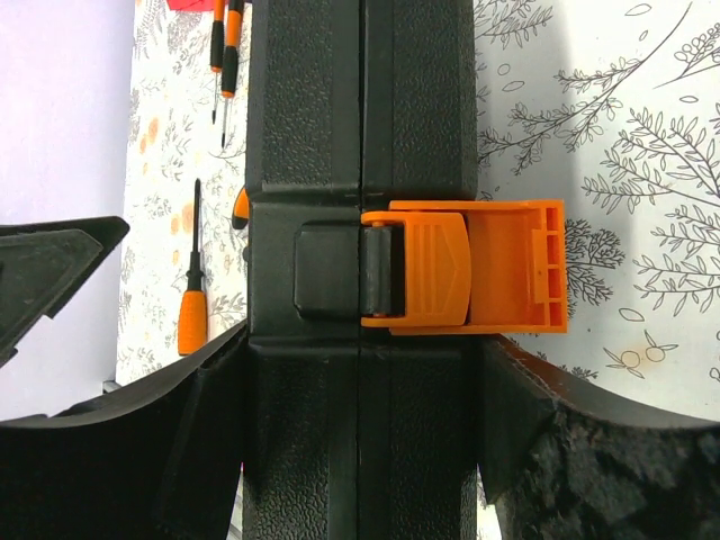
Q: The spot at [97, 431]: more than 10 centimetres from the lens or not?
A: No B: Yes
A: A
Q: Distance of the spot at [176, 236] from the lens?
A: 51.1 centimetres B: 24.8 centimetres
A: A
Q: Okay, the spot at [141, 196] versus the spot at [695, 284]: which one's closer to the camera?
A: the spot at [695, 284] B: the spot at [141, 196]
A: A
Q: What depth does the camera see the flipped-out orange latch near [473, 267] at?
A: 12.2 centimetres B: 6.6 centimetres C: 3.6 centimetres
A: A
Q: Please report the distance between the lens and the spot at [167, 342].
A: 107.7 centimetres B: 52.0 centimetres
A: B
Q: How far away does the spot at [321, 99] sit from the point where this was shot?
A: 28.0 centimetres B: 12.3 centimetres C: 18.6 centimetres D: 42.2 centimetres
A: B
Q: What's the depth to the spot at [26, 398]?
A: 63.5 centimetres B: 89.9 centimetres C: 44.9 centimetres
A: A
